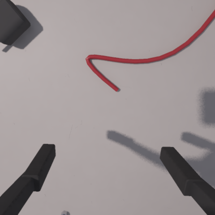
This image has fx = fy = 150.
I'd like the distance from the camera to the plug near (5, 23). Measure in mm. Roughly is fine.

149 millimetres

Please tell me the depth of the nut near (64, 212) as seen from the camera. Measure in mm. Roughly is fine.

239 millimetres

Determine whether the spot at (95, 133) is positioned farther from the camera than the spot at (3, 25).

yes

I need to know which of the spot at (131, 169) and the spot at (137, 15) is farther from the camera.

the spot at (131, 169)

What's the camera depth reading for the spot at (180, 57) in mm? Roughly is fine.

195 millimetres

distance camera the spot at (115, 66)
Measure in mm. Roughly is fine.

191 millimetres

